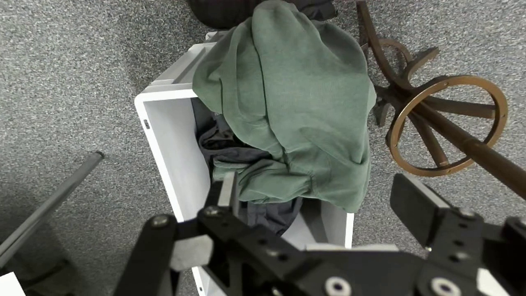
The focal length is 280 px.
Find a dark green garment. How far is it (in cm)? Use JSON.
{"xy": [282, 78], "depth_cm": 43.7}
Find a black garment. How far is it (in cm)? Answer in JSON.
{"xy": [222, 13], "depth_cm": 96.7}
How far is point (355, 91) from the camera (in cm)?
46.1
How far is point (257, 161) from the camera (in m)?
0.76
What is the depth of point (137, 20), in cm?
109.0
